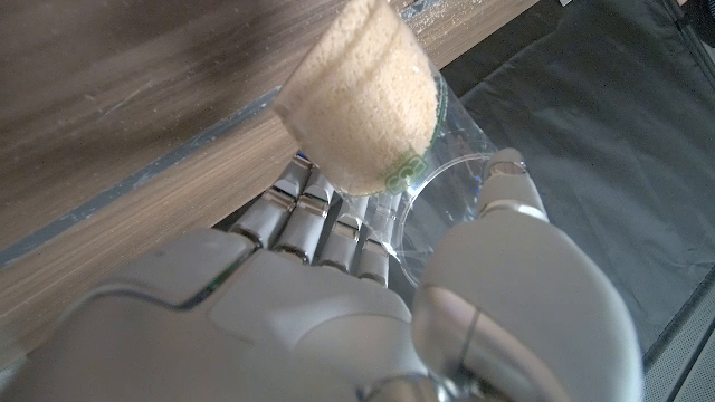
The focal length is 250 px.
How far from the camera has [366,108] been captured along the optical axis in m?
0.087

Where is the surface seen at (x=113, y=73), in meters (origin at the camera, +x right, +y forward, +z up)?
(-0.105, 0.105, 0.054)

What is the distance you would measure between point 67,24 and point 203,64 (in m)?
0.052

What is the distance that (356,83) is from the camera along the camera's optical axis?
84 mm

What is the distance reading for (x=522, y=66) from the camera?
60.6 centimetres

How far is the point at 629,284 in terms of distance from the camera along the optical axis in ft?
2.090

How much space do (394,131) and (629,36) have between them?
1.039 metres

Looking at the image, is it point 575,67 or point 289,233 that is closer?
point 289,233

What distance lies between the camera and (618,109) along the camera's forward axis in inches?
25.90

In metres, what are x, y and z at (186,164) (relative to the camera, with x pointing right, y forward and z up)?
(-0.143, 0.201, 0.034)

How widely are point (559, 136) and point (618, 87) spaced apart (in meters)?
0.249

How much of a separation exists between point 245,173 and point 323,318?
0.288 meters

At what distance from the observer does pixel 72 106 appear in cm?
10.6

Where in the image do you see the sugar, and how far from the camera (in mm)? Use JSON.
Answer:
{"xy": [363, 95], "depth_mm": 85}

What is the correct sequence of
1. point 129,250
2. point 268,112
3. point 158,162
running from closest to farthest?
point 158,162
point 268,112
point 129,250

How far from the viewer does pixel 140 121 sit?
135 mm

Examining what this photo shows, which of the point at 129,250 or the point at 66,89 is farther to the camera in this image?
the point at 129,250

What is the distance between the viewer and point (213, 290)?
0.198 feet
